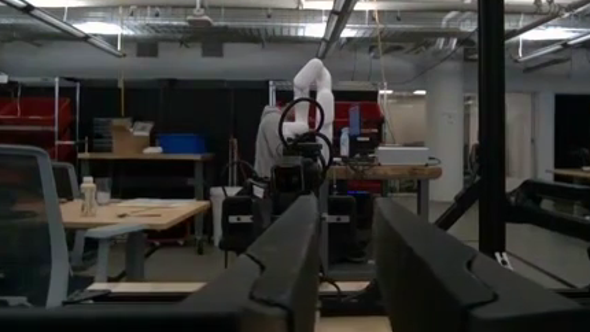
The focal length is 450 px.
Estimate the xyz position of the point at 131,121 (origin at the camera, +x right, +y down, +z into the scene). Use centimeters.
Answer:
(-162.3, -44.4, 441.8)

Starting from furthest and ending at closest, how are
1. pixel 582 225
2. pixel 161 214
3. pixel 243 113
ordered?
pixel 243 113 → pixel 161 214 → pixel 582 225

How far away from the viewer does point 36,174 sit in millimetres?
1563

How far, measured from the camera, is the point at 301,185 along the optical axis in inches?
25.48

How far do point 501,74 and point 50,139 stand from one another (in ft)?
14.374

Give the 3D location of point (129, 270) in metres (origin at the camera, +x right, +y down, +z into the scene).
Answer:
(-0.844, 0.534, 2.310)

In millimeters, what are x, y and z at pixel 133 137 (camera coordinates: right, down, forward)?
(-1545, -273, 4286)

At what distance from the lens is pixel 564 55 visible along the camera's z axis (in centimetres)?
473.9

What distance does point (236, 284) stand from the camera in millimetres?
66

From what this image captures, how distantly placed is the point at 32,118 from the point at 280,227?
4944mm

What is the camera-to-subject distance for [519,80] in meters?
4.721

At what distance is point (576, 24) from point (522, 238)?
241.8cm

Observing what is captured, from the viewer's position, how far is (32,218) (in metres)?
1.582

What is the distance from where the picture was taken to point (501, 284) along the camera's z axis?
0.065 metres

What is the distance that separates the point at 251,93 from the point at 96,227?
2924 millimetres

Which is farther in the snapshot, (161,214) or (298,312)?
(161,214)

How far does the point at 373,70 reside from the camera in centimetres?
496.9

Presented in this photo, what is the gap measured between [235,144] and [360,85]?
1535 mm

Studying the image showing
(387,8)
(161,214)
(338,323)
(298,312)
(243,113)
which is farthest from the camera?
(243,113)

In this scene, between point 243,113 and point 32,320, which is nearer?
point 32,320

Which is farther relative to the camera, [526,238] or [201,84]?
[201,84]

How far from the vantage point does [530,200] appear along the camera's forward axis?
3.151ft

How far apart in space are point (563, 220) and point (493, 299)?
0.955 meters
